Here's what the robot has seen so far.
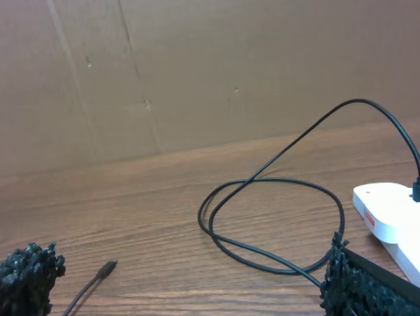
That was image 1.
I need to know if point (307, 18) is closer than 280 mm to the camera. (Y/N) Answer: N
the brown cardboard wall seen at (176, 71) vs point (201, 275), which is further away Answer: The brown cardboard wall seen at (176, 71)
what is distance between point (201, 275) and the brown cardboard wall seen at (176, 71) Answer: 407 mm
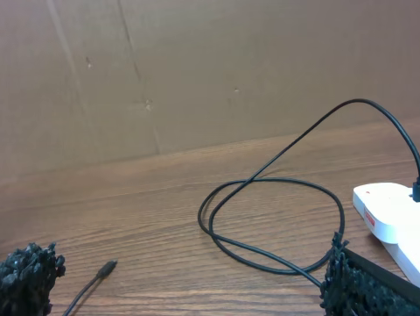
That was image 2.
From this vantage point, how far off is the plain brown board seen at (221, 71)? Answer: 577 mm
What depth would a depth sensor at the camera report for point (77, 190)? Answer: 571 mm
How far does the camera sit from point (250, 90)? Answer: 589 mm
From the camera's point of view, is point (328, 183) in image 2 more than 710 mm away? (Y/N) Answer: N
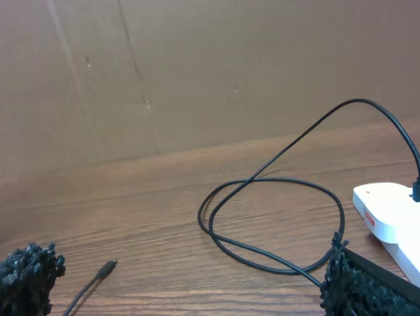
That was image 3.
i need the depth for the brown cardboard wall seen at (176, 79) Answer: 587 mm
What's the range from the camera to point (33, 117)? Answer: 636 mm
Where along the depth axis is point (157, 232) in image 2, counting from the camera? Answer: 407 mm
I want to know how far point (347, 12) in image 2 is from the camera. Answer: 524 mm
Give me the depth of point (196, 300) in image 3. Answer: 296 mm
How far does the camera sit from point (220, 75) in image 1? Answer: 580 mm
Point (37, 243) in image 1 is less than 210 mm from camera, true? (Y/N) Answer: N
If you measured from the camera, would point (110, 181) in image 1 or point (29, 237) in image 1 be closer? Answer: Point (29, 237) in image 1
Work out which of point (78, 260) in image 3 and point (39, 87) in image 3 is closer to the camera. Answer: Point (78, 260) in image 3
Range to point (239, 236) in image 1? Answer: 370 mm
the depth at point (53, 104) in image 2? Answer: 621 mm
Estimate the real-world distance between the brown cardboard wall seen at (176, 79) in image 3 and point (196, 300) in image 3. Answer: 430 mm
